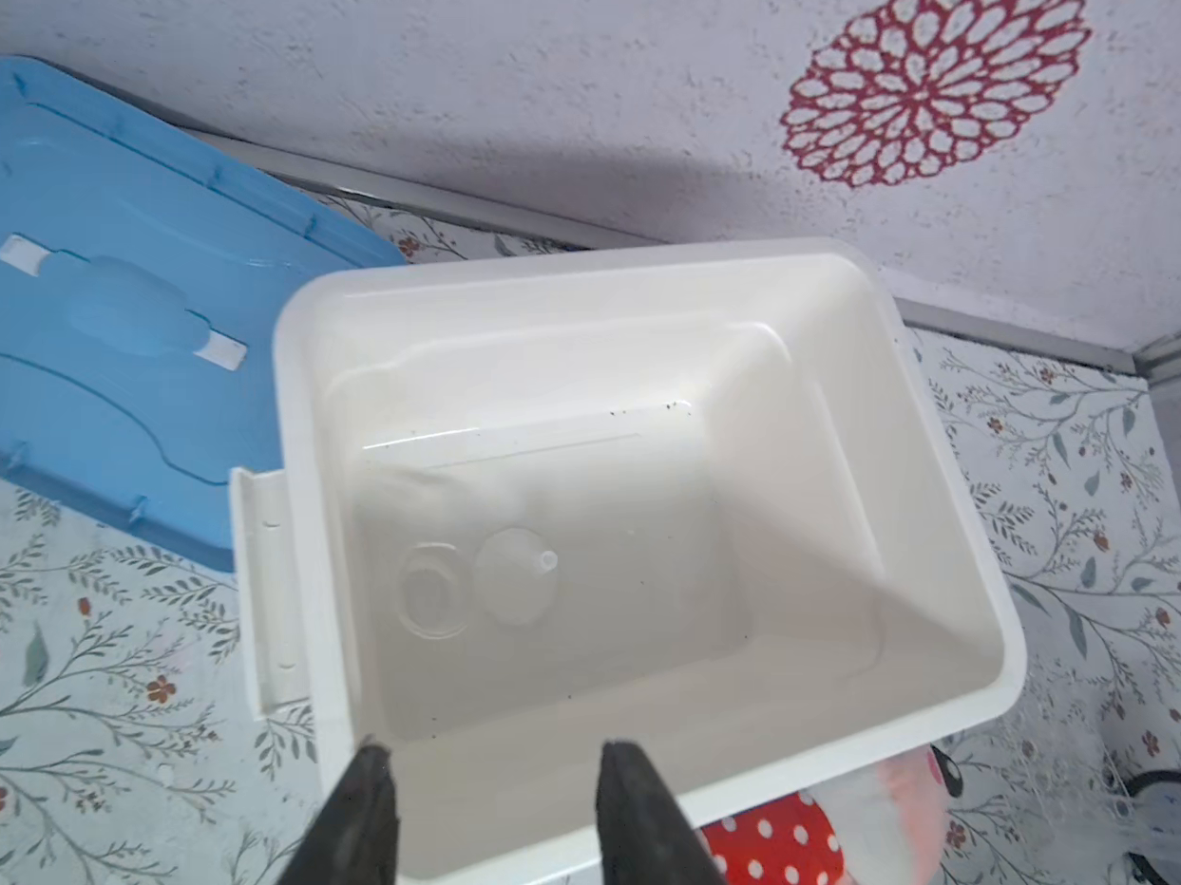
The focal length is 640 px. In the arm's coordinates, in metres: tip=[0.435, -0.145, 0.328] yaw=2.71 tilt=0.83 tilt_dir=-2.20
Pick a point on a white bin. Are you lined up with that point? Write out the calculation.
White bin: at (583, 271)
Going straight down, the gripper lands at: (384, 693)
Offset right in the picture ≈ 0.075 m
Offset up in the picture ≈ 0.184 m
Picture right, in the arm's axes = (cos(yaw), sin(yaw)) = (cos(2.71), sin(2.71)) = (-0.908, 0.418)
Picture up, in the arm's axes = (-sin(yaw), cos(yaw)) = (-0.418, -0.908)
Move = offset right * picture right + offset up * picture up = 0.075 * (-0.908, 0.418) + 0.184 * (-0.418, -0.908) = (-0.145, -0.136) m
Goal = tip + move = (0.435, -0.145) + (-0.145, -0.136) = (0.290, -0.281) m
Distance to move = sqrt((-0.145)^2 + (-0.136)^2) = 0.199 m
Lined up (within 0.02 m)? 0.199 >= 0.02, so no
